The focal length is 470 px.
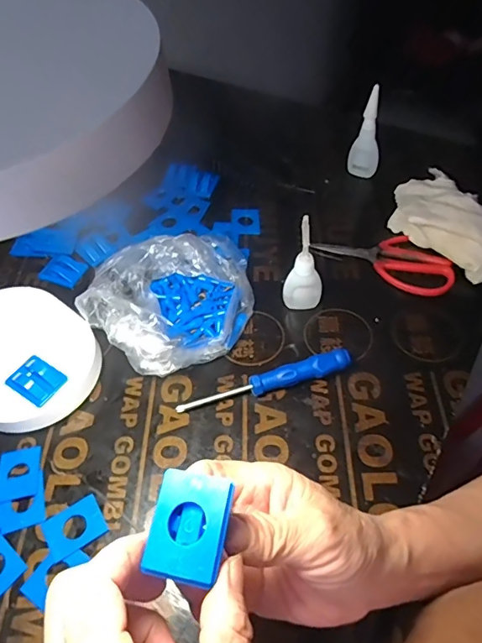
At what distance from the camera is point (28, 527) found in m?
0.350

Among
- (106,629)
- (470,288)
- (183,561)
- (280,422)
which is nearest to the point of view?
(106,629)

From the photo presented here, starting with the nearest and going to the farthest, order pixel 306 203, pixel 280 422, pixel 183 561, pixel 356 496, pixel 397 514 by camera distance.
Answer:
pixel 183 561 → pixel 397 514 → pixel 356 496 → pixel 280 422 → pixel 306 203

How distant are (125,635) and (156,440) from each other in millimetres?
222

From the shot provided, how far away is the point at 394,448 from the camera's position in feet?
1.229

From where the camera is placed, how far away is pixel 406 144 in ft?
1.938

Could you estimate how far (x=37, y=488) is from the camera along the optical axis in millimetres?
367

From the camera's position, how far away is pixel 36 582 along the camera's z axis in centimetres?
32.6

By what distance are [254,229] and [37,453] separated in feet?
1.041

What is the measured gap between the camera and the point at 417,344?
433 millimetres

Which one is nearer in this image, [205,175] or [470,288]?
[470,288]

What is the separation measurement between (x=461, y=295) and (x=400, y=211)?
0.109 m

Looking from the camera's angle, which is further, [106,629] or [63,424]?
[63,424]

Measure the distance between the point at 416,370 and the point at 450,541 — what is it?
0.164 m

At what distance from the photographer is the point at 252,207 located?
0.557m

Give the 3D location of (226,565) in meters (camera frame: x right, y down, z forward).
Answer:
(-0.006, 0.105, 0.201)

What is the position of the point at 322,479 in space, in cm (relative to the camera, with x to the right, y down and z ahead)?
(6.3, 12.2, 36.2)

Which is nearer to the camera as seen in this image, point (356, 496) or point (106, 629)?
point (106, 629)

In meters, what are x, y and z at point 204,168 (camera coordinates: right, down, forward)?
(-0.047, -0.197, 0.603)

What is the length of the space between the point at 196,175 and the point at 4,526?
43.0cm

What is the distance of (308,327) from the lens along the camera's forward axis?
0.447 metres

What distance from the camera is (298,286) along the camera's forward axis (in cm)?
43.6

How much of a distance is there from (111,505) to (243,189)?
388 mm
